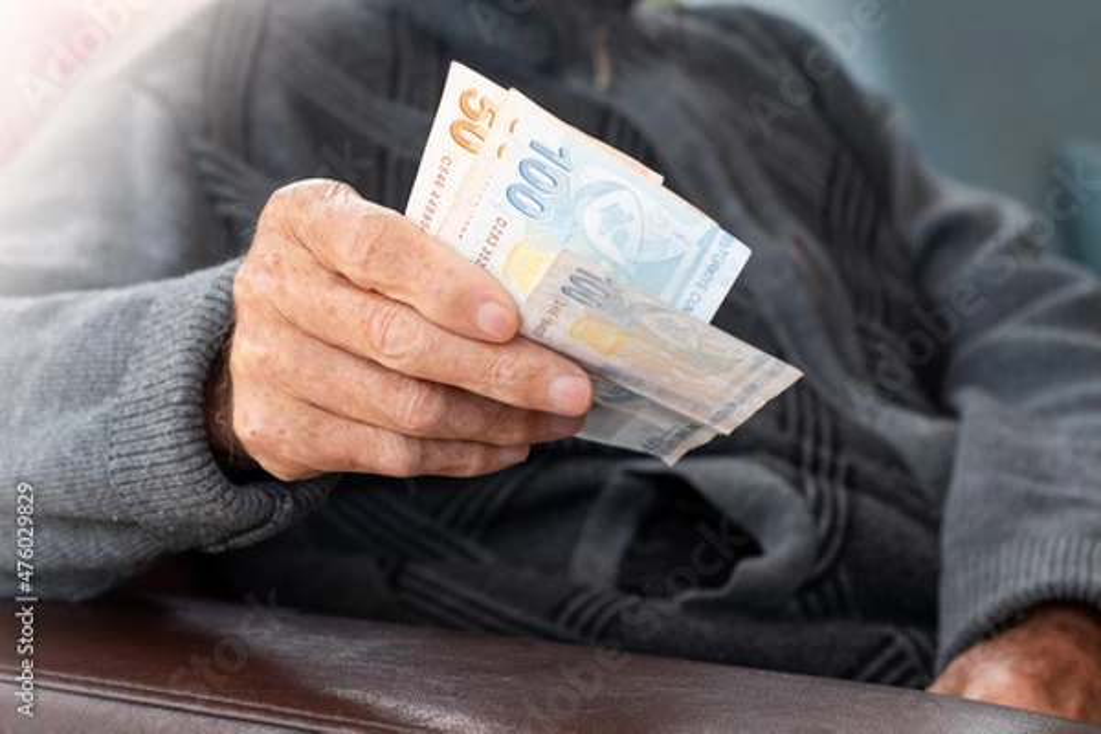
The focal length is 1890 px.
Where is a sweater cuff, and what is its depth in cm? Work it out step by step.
Pixel: (178, 433)
Edges: (164, 283), (211, 547)
Apparent size = √((211 - 164)² + (547 - 283)²) = 268 px
True size ≈ 9.5 cm
Distance from the camera = focal length · true size / apparent size = 1890 · 9.5 / 268 = 67.0 cm
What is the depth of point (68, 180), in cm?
83.2
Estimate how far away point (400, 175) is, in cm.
91.5
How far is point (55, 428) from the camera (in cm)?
69.5
